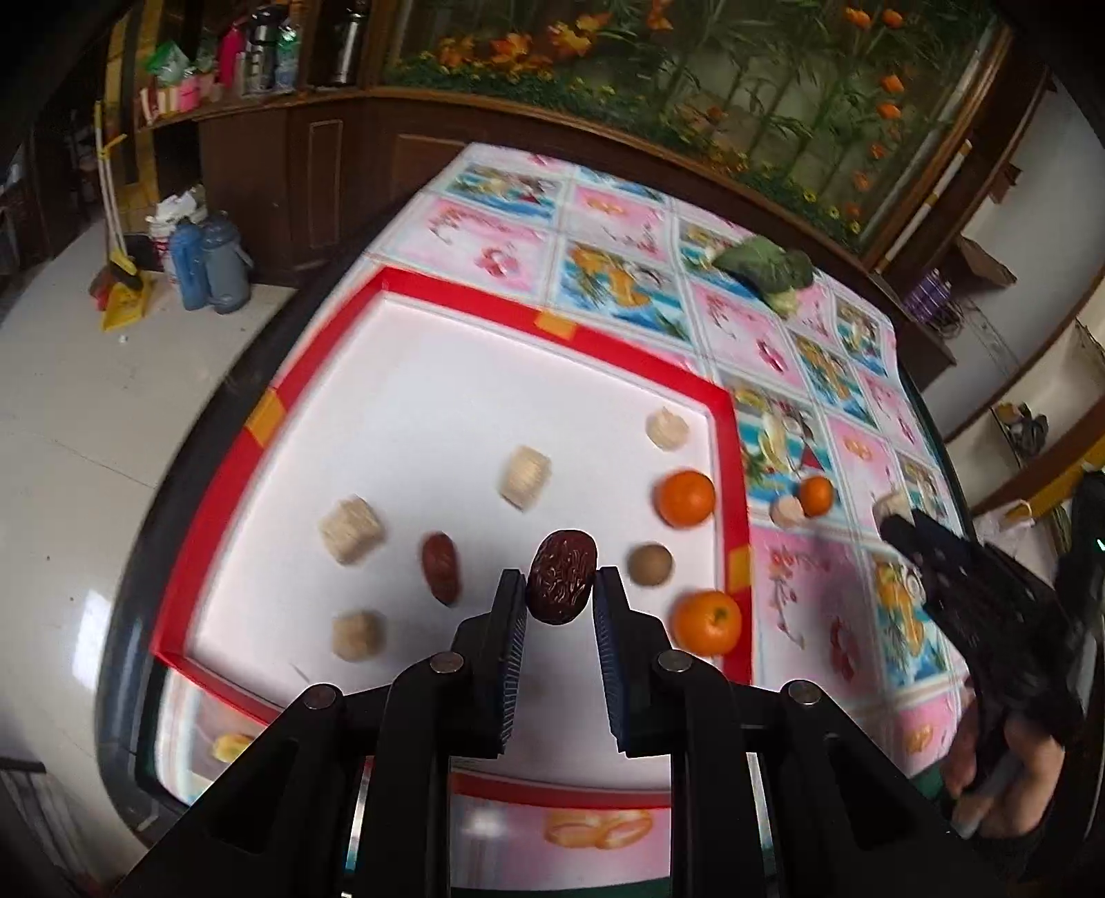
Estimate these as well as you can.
Question: Suppose this picture is shown in an ordinary, unmirrored preview. Does the dark red date located at (561,577) appear on the left or right side of the green broccoli located at (764,266)?
A. left B. right
Answer: A. left

Question: After a horizontal flip of the picture, would the dark red date located at (561,577) sit further to the left or right than the green broccoli located at (764,266)?
A. left B. right
Answer: B. right

Question: Would the brown round fruit located at (650,565) need a longer hook than the dark red date located at (561,577) to pull it in to the camera?
A. no B. yes
Answer: B. yes

